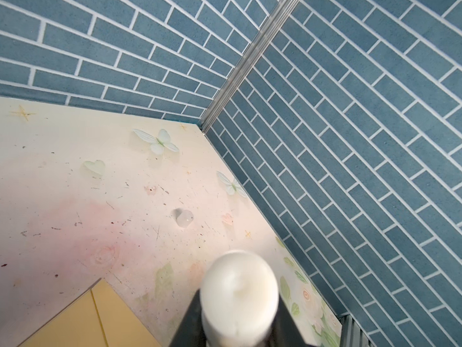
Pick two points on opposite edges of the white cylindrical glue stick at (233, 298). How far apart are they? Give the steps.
Physical span ≈ 2.4 cm
Endpoints: (200, 298), (278, 298)
Apparent span = 278 − 200 = 78 px
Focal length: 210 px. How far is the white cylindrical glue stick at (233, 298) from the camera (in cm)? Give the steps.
Distance from the camera = focal length × physical span / apparent span = 210 × 2.4 / 78 = 6.5 cm
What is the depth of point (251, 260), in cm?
7.1
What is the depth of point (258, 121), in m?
0.704
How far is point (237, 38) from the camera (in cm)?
61.4
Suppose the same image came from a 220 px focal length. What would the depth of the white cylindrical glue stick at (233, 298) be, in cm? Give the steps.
Distance from the camera = focal length × physical span / apparent span = 220 × 2.4 / 78 = 6.8 cm
